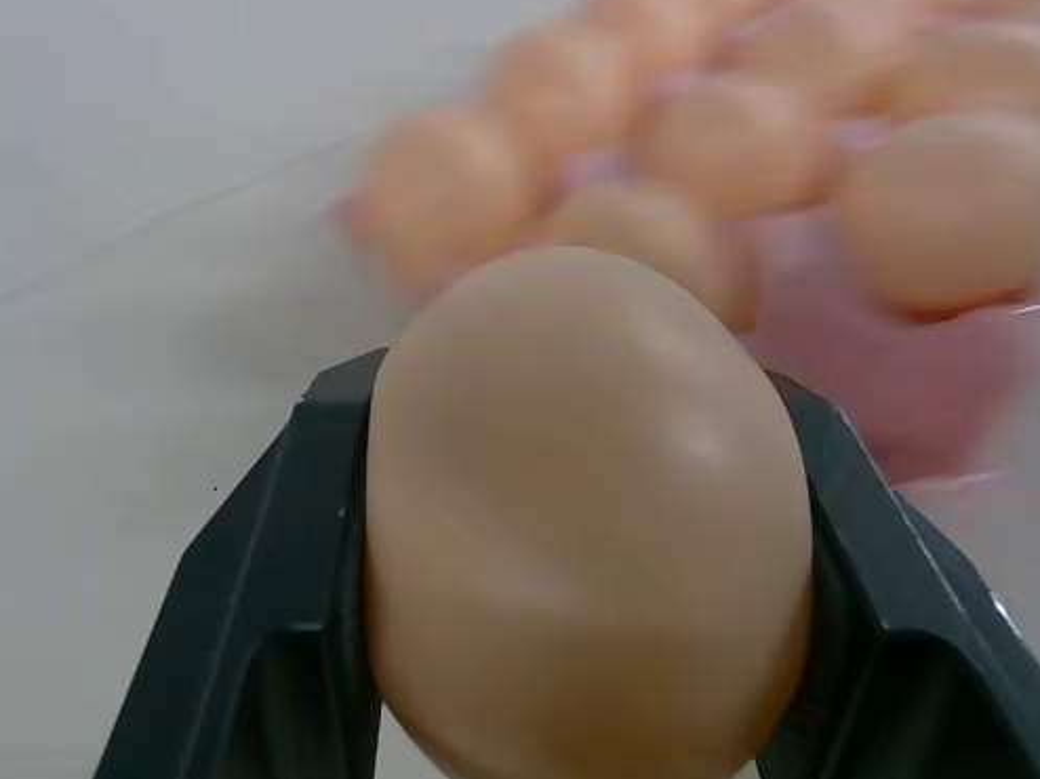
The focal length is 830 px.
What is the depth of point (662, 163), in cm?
15.3
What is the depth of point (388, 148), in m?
0.16
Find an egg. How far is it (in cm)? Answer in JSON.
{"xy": [592, 554], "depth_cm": 5.9}
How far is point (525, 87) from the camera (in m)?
0.18
